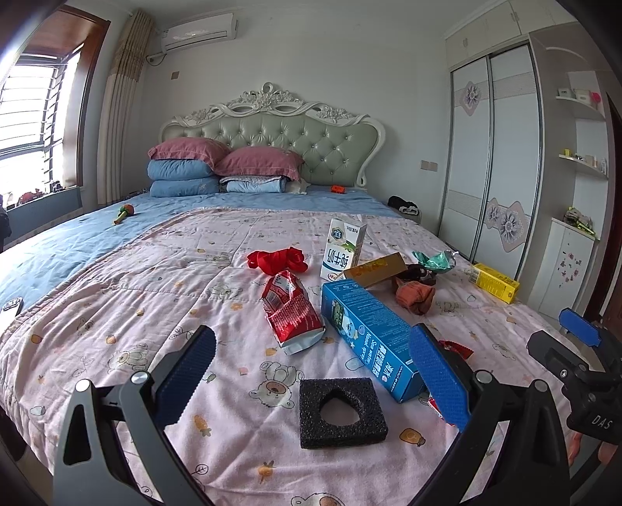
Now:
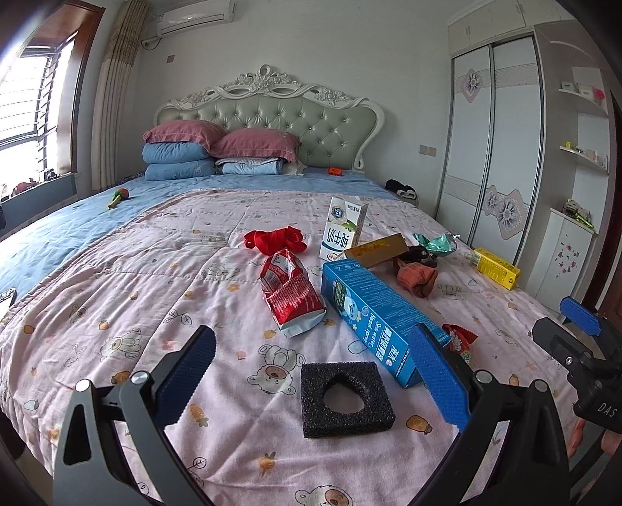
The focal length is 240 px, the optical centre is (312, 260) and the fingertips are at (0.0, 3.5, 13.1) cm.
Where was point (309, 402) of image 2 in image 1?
[306, 415]
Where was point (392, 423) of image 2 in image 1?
[385, 435]
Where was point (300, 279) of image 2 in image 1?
[300, 299]
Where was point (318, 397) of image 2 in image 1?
[314, 411]
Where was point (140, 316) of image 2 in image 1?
[146, 332]
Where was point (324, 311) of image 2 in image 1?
[323, 330]
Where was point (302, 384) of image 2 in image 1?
[300, 398]
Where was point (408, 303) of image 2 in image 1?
[403, 321]
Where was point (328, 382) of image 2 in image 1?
[325, 397]
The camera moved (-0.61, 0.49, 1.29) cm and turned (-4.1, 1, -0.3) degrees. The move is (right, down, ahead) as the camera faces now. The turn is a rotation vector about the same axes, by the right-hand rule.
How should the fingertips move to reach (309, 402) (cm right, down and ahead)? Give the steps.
Same point in image 1: (306, 415)
Lens distortion: too large to triangulate
Depth by eye: about 15.6 cm
Right of the camera: about -0.2 cm
Down from the camera: about 10.5 cm
Offset = (right, down, depth) - fingertips = (-0.2, 10.5, 15.6) - (0.0, 3.5, 13.1) = (-0.2, 7.0, 2.5) cm
Between the fingers? no
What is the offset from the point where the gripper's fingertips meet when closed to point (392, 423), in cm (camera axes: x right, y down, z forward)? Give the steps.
Same point in image 1: (385, 435)
Lens distortion: noticeable, but triangulation still works here
Without the rotation = (385, 435) rotated by (4.1, -1, 0.3) degrees = (376, 410)
Parallax in x = 376 - 392 = -16 px
Pixels from centre = 376 - 312 = 64 px
Depth = (focal length * move right - pixels from centre * move ahead) / parallax = (240 * (-0.61) - 64 * 1.29) / (-16) = (-146.4 - 82.56) / (-16) = -228.96 / (-16) = 14.3 cm
Right of the camera: about 6.1 cm
Down from the camera: about 12.3 cm
Offset = (right, down, depth) - fingertips = (6.1, 12.3, 14.3) - (0.0, 3.5, 13.1) = (6.1, 8.8, 1.2) cm
Between the fingers? no
